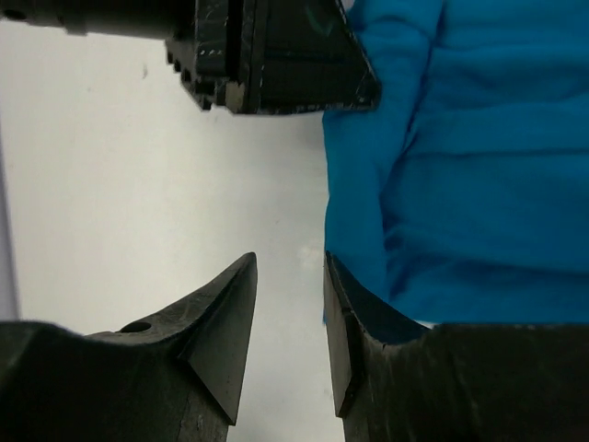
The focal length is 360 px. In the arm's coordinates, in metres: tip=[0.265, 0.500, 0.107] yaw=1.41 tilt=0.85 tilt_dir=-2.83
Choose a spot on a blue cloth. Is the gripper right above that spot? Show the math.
Blue cloth: pixel (456, 216)
Where the gripper would land: (335, 242)
Error right in the image ≈ 0.057 m
Error up in the image ≈ 0.013 m
Image right, in the arm's axes = (cos(yaw), sin(yaw)) = (cos(1.41), sin(1.41)) = (0.160, 0.987)
Image up, in the arm's axes = (-sin(yaw), cos(yaw)) = (-0.987, 0.160)
Move = error right × image right + error up × image up = 0.057 × (0.160, 0.987) + 0.013 × (-0.987, 0.160) = (-0.004, 0.058) m
Goal = tip + move = (0.265, 0.500) + (-0.004, 0.058) = (0.261, 0.558) m
Distance to move = √((-0.004)² + 0.058²) = 0.058 m
Lined up (within 0.02 m)? 0.058 ≥ 0.02, so no
